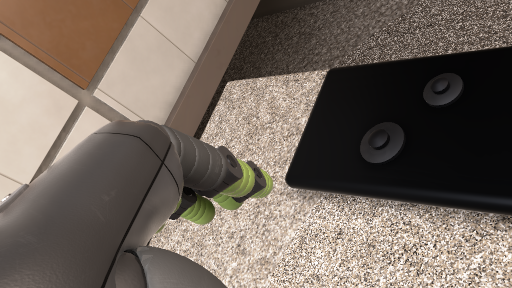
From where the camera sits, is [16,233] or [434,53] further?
[434,53]

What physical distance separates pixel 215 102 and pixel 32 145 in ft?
5.752

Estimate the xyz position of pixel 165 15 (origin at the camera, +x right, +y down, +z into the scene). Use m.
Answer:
(-0.238, -0.337, 1.200)

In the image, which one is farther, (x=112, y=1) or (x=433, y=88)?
(x=112, y=1)

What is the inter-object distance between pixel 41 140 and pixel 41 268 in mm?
1015

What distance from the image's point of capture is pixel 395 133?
2.189 feet

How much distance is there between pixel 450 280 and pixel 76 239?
1.843 ft

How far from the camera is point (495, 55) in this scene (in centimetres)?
63.7

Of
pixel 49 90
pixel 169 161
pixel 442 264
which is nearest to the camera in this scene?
pixel 169 161

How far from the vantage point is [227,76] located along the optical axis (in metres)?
2.769

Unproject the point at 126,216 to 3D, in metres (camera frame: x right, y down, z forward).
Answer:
(-0.029, 0.016, 0.102)

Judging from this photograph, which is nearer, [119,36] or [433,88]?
[433,88]

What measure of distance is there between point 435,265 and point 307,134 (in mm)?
314

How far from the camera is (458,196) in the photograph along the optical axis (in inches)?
22.39

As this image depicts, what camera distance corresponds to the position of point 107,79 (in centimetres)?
109.5

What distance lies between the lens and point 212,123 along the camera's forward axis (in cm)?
109.3

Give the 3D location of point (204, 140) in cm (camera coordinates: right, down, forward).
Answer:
(-12.1, -0.8, 107.7)

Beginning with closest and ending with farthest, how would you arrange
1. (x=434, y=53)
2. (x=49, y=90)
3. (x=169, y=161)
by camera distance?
(x=169, y=161) → (x=49, y=90) → (x=434, y=53)

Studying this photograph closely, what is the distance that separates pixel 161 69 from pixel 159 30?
101mm

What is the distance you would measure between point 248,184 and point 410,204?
50.4 centimetres

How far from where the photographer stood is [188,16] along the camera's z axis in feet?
4.096

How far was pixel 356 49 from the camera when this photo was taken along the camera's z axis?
2.122m

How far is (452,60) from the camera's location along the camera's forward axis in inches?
26.80
